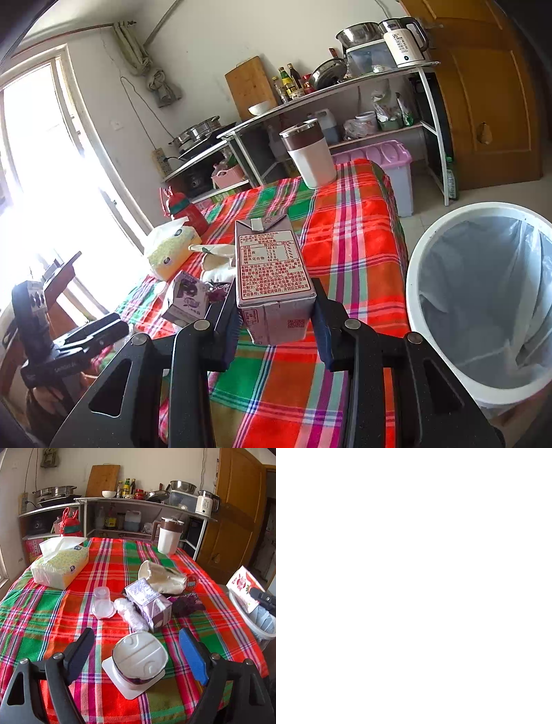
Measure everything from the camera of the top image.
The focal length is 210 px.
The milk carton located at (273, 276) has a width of 3.7 cm.
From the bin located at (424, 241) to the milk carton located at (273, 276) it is 18.7 cm.
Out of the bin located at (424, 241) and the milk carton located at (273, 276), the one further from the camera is the bin.
